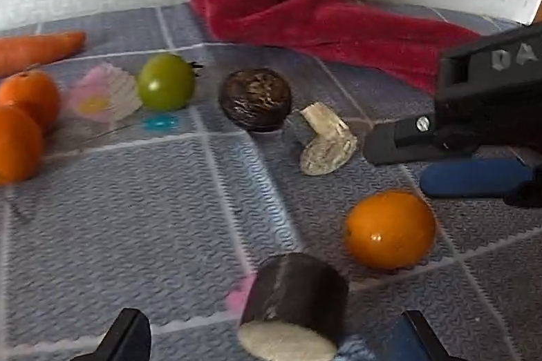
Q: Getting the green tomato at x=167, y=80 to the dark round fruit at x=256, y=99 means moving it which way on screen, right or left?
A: right
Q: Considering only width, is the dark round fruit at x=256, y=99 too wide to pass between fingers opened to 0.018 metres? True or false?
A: true
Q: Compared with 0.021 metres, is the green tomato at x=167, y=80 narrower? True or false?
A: false
